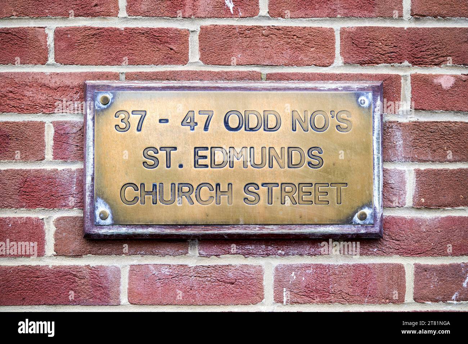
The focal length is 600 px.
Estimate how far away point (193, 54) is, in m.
0.958
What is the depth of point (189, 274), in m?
0.960
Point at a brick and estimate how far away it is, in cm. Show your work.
Position in the image: (196, 285)
Edges: (128, 285), (262, 284)
Apparent size = √((262 - 128)² + (285 - 284)²) = 134 px
True size ≈ 21.5 cm
Distance from the camera = focal length × true size / apparent size = 600 × 21.5 / 134 = 96.3 cm
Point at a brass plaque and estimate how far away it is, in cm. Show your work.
Position in the image: (233, 157)
Edges: (95, 157), (374, 154)
Apparent size = √((374 - 95)² + (157 - 154)²) = 279 px
True size ≈ 44.2 cm
Distance from the camera = focal length × true size / apparent size = 600 × 44.2 / 279 = 95.1 cm
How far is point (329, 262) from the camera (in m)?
0.965
